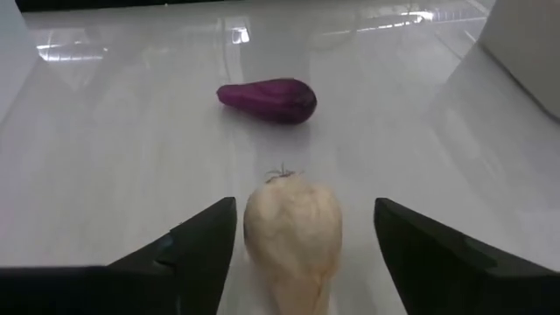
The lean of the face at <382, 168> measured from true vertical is 90°.
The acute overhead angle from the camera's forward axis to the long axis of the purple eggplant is 87°.
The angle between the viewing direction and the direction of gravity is 38°.
